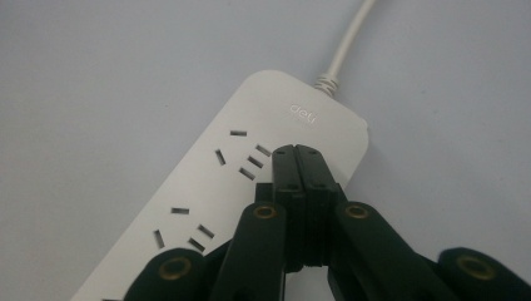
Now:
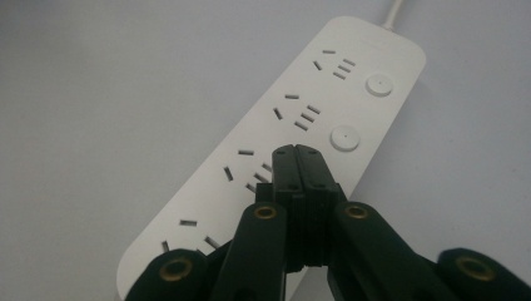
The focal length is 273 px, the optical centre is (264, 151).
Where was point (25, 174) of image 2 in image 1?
out of view
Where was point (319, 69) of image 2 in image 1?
[221, 165]
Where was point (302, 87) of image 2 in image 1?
[194, 195]
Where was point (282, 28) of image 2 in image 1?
[205, 64]
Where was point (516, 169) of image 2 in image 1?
hidden
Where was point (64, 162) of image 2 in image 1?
out of view
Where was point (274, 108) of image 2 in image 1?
[155, 230]
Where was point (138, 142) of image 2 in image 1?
[14, 242]
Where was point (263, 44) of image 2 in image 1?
[179, 91]
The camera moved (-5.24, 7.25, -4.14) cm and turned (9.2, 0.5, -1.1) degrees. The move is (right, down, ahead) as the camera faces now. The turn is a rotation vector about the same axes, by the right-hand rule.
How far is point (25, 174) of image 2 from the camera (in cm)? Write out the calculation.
In image 1: out of view, so can't triangulate
Depth ≈ 16.2 cm
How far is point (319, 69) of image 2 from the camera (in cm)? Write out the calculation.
In image 1: (221, 165)
Lens distortion: small
Without the rotation = (221, 165) rotated by (-9.2, -0.5, 1.1) degrees = (217, 209)
Disparity in y = 209 − 69 = 140 px
Pixels from centre = 209 − 151 = 58 px
Depth = (focal length × move down − pixels from centre × move ahead) ÷ disparity = (273 × 7.25 − 58 × (-4.14)) ÷ 140 = (1979.25 − (-240.12)) ÷ 140 = 2219.37 ÷ 140 = 15.9 cm
